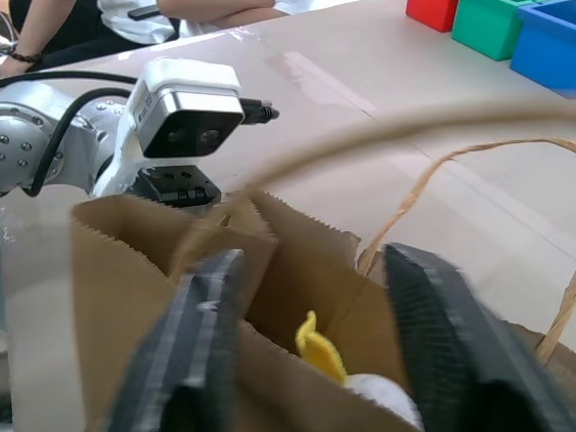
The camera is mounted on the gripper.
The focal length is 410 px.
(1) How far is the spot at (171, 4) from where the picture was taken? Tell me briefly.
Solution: Somewhere near 34 inches.
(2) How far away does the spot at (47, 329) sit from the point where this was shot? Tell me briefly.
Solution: 10 inches or so.
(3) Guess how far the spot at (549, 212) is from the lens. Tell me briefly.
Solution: Its depth is about 13 inches.
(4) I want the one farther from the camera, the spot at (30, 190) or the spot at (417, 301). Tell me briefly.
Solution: The spot at (30, 190), I'd say.
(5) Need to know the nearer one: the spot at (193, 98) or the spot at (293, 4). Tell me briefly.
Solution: I'd say the spot at (193, 98).
